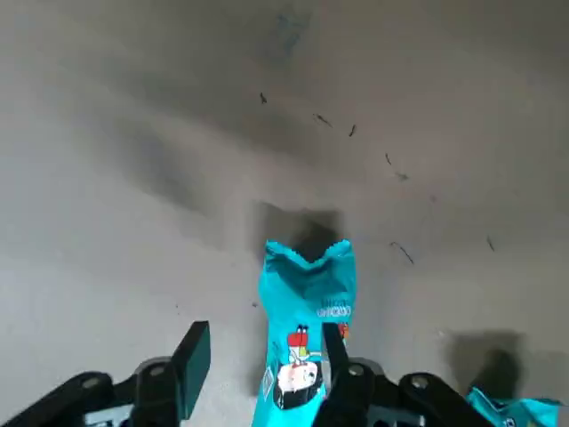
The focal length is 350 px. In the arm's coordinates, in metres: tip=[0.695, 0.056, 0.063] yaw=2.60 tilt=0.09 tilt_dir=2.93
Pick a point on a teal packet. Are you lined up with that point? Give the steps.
Teal packet: at (305, 294)
Going straight down, the gripper lands at: (265, 317)
Gap right in the picture ≈ 0.021 m
Gap up in the picture ≈ 0.012 m
Picture right, in the arm's axes = (cos(yaw), sin(yaw)) = (cos(2.60), sin(2.60)) = (-0.857, 0.516)
Picture up, in the arm's axes = (-sin(yaw), cos(yaw)) = (-0.516, -0.857)
Move = gap right × picture right + gap up × picture up = 0.021 × (-0.857, 0.516) + 0.012 × (-0.516, -0.857) = (-0.024, 0.001) m
Target = tip + move = (0.695, 0.056) + (-0.024, 0.001) = (0.671, 0.057) m
Distance to move = √((-0.024)² + 0.001²) = 0.024 m
Lined up (within 0.02 m)? 0.024 ≥ 0.02, so no
